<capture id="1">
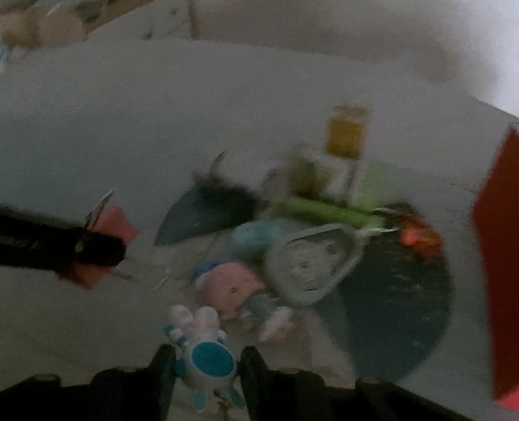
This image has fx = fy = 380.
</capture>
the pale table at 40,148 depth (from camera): 40.0 centimeters
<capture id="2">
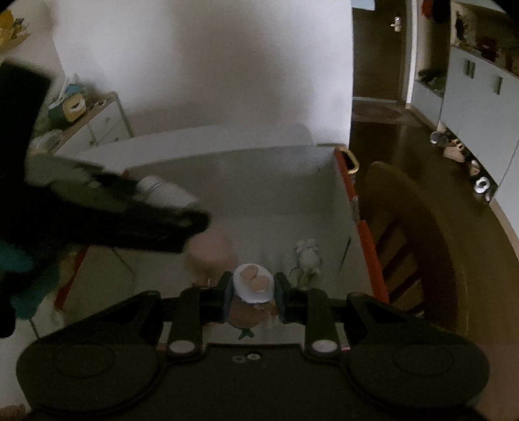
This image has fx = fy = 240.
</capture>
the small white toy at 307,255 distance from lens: 26.6 centimeters
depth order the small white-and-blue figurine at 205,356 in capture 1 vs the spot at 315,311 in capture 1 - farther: the spot at 315,311 in capture 1
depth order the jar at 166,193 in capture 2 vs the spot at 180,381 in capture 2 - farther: the jar at 166,193 in capture 2
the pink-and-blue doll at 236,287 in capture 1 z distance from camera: 23.4 centimeters
